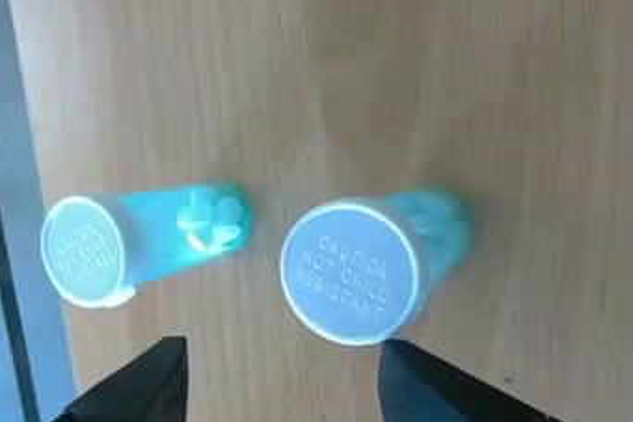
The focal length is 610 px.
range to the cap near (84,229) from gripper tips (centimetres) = 6.0
